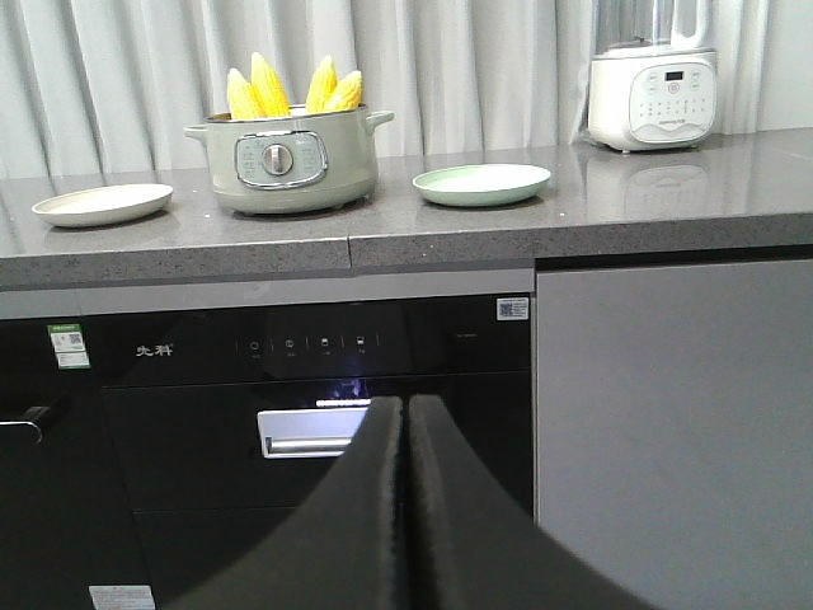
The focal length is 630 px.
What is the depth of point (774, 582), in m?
0.93
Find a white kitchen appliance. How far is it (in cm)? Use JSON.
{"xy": [653, 66], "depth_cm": 107.1}
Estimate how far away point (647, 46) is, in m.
1.12
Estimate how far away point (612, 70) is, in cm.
111.9
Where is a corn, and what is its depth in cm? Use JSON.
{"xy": [275, 104], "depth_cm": 96.9}
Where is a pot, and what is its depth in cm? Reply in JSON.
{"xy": [302, 162], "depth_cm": 82.4}
